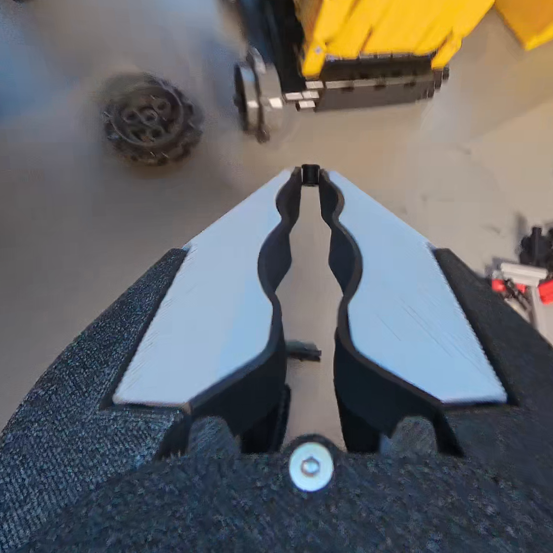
Ranking pixel (129, 297) and pixel (214, 445) by depth, the farther comes out as pixel (129, 297).
The 3D distance between pixel (188, 425) and pixel (369, 245) comes to 2 inches.
In camera coordinates, pixel (348, 72) has a depth of 6 inches.
Pixel (70, 349) and pixel (348, 72) sit about 6 inches from each other.
The range from the camera to pixel (265, 301) is 3 inches.
